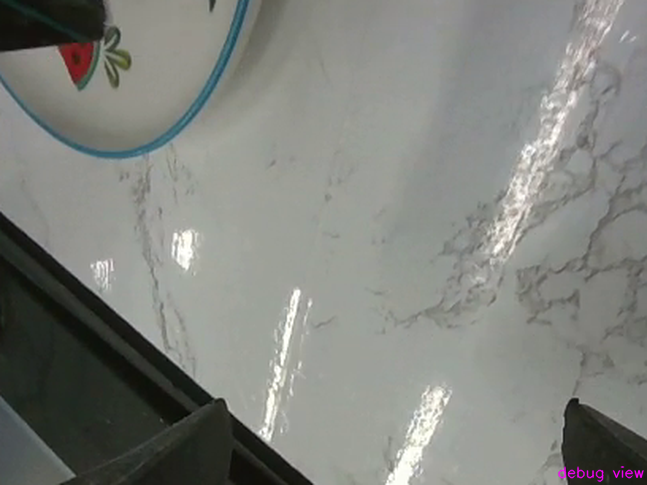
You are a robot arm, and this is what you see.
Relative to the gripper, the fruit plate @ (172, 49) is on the left.
